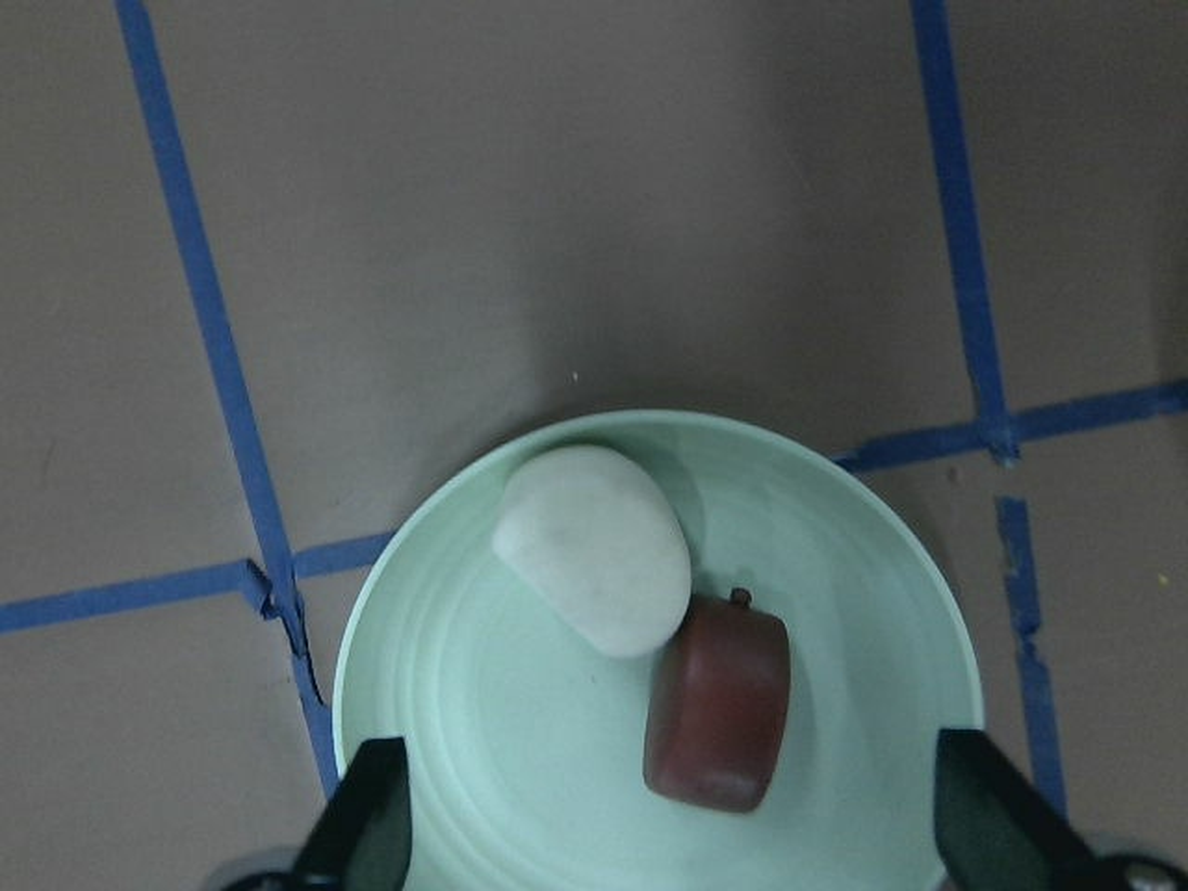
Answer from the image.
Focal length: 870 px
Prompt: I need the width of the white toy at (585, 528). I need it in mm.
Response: 63

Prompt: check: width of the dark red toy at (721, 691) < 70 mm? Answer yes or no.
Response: yes

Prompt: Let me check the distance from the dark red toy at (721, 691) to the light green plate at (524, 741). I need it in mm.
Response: 82

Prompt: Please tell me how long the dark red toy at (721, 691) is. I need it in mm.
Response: 63

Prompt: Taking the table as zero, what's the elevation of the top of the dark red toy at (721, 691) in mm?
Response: 52

